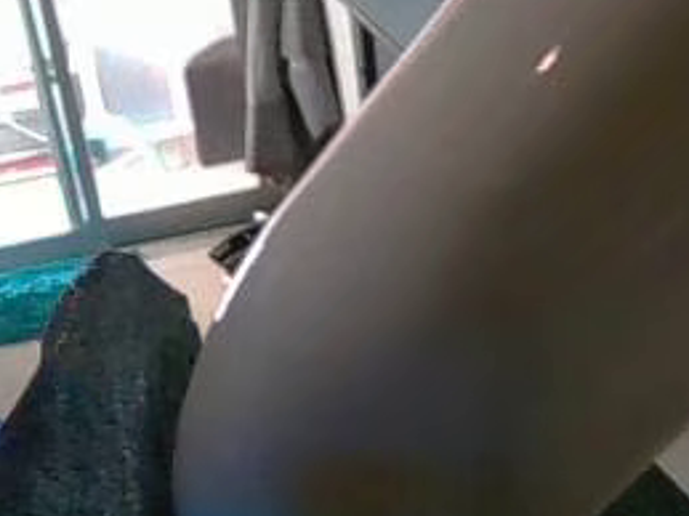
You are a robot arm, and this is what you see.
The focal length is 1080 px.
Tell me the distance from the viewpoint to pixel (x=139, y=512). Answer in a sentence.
I'd say 59 millimetres.

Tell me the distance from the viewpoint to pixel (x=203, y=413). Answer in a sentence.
I'd say 65 millimetres.

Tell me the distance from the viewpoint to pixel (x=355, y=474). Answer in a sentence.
I'd say 60 millimetres.

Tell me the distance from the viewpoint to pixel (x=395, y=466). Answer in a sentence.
I'd say 60 millimetres.

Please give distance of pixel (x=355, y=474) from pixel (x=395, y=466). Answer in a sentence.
It's about 2 millimetres.

